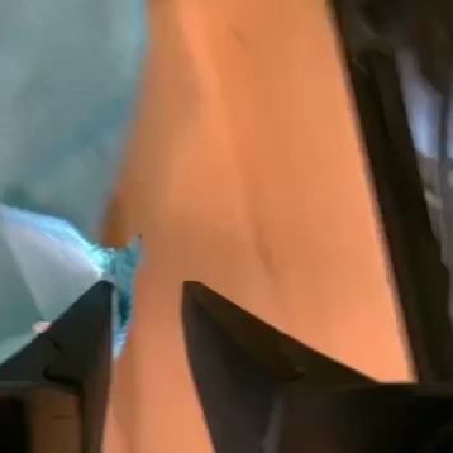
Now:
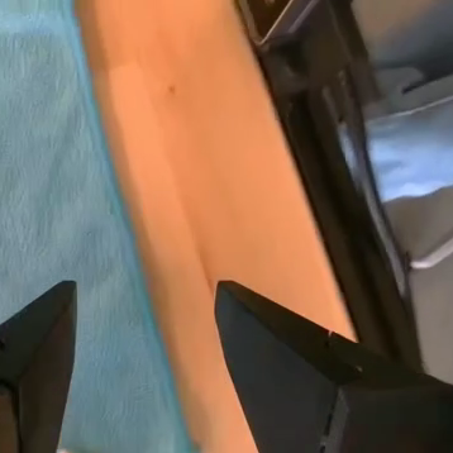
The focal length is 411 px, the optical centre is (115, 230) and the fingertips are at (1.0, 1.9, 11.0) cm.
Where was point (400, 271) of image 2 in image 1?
out of view
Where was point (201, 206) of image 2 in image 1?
[260, 182]
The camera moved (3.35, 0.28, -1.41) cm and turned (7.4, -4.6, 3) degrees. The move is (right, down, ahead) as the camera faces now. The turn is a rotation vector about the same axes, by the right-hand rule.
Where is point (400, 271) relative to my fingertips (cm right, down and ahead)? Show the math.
Match in image 1: out of view, so can't triangulate
Depth by eye ≈ 16.8 cm
Right of the camera ≈ 11.8 cm
Down from the camera ≈ 1.7 cm
From the fingertips = (right, down, depth) − fingertips = (11.8, 1.7, 16.8) − (1.0, 1.9, 11.0) = (10.8, -0.2, 5.8) cm
Between the fingers? no
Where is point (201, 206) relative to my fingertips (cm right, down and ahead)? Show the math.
Match in image 1: (260, 182)
Lens distortion: small
With the camera's turn undone = (260, 182) rotated by (-7.4, 4.6, -3) degrees = (296, 226)
Shift in x = 296 − 201 = 95 px
Pixels from centre = 296 − 115 = 181 px
Depth = (focal length × move right − pixels from centre × move ahead) ÷ shift = (411 × 3.35 − 181 × (-1.41)) ÷ 95 = (1376.85 − (-255.21)) ÷ 95 = 1632.06 ÷ 95 = 17.2 cm
Right of the camera = (x − centre x) × depth ÷ focal length = (201 − 115) × 17.2 ÷ 411 = 3.6 cm
Down from the camera = (y − centre y) × depth ÷ focal length = (206 − 230) × 17.2 ÷ 411 = -1.0 cm
From the fingertips = (right, down, depth) − fingertips = (3.6, -1.0, 17.2) − (1.0, 1.9, 11.0) = (2.6, -2.9, 6.2) cm
Between the fingers? no
